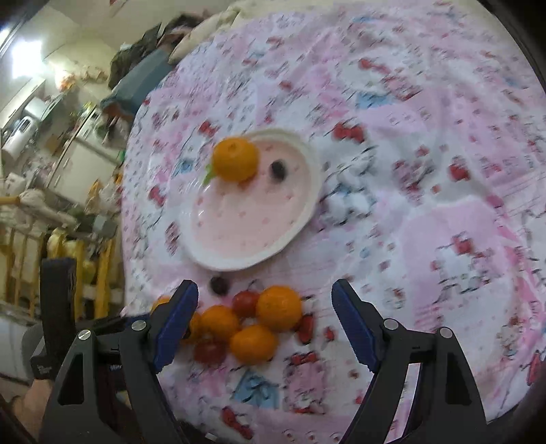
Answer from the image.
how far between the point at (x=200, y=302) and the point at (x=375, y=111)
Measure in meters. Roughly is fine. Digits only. 0.32
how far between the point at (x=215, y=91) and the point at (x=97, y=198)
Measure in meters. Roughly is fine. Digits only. 1.87
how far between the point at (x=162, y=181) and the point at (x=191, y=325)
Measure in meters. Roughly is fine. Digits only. 0.27
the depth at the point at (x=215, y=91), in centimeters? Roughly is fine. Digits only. 43
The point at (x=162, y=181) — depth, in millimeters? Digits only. 355
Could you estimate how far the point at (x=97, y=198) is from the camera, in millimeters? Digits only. 1551
